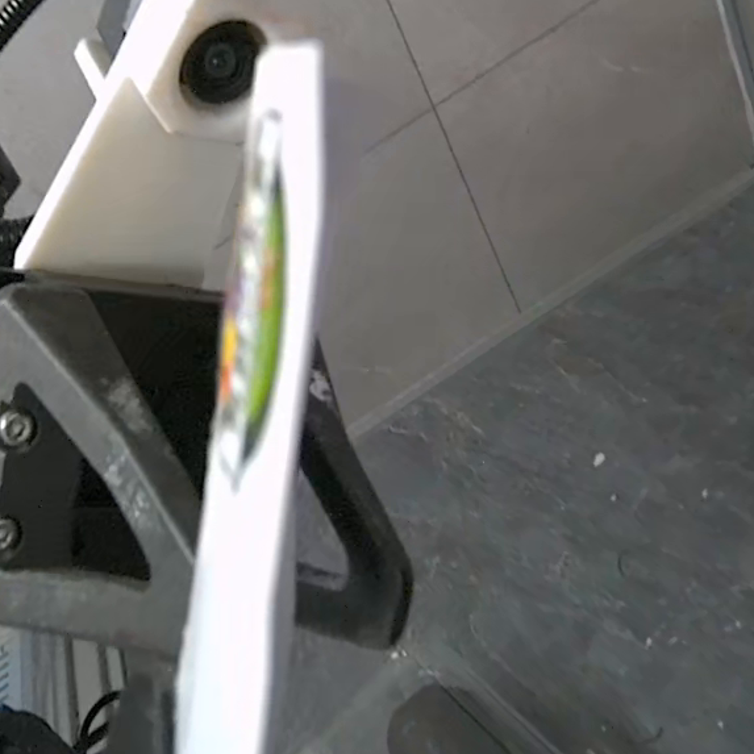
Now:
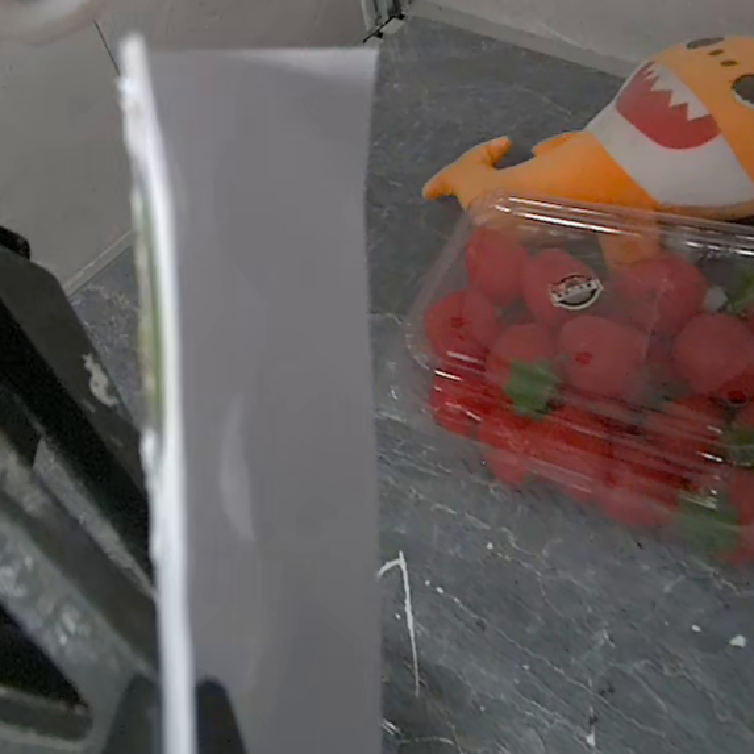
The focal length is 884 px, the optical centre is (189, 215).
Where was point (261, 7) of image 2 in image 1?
[626, 127]
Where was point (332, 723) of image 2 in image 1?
moved
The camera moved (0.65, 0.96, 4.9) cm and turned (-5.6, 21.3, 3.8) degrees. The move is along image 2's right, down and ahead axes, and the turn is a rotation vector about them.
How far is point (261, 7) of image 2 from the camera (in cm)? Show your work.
Same point in image 1: (626, 127)
Lens distortion: small, but non-square pixels can throw off triangulation
Depth ≈ 82.9 cm
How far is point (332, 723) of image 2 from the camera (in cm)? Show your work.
Same point in image 1: it moved, so can't triangulate
Depth ≈ 8.8 cm
